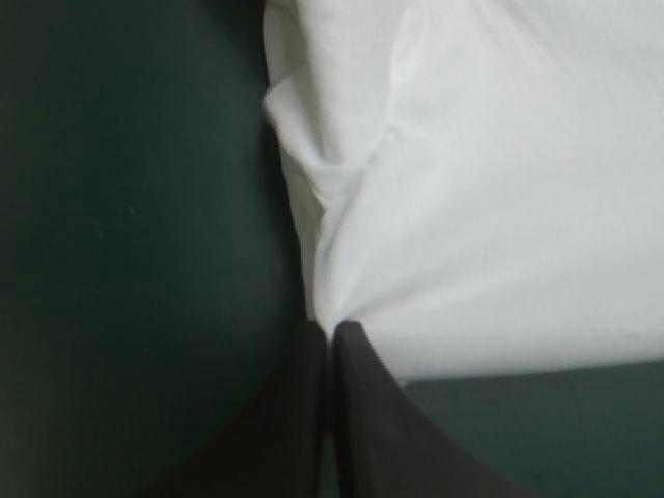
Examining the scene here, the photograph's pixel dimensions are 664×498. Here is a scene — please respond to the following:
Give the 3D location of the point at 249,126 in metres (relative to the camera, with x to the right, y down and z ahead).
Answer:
(-0.030, -0.037, 0.196)

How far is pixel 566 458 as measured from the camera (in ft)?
0.587

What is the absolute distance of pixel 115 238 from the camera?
17.8 cm

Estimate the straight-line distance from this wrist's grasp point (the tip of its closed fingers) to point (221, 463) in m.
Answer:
0.057

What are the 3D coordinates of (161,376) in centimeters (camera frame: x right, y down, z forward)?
(-5.4, 5.0, 16.8)

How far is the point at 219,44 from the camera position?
20.0cm

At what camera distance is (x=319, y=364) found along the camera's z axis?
0.096m

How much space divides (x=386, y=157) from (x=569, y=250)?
0.228ft

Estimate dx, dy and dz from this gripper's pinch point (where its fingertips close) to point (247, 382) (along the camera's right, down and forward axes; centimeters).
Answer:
(-2.8, 2.1, 5.1)

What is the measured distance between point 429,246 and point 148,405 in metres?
0.103

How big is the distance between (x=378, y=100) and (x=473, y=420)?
0.113m

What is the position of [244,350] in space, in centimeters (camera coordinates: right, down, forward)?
(-2.8, 4.3, 17.4)

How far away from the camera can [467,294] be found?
0.544 ft

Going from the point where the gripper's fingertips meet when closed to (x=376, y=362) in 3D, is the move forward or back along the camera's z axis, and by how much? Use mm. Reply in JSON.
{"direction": "back", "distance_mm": 24}

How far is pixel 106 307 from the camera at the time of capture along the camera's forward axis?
0.171 meters

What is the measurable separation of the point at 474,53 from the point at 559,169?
0.165ft

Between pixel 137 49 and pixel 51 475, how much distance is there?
148mm

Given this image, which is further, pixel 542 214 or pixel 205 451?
pixel 542 214

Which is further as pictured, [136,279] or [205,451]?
[136,279]

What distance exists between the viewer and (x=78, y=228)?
6.97 inches

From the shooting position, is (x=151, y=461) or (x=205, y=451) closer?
(x=205, y=451)

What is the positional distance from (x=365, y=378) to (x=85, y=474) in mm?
114

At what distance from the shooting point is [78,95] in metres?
0.189

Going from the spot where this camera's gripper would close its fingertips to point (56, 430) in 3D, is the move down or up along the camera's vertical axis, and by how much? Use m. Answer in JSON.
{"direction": "down", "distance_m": 0.032}

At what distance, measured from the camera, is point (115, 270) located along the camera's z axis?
17.5 centimetres
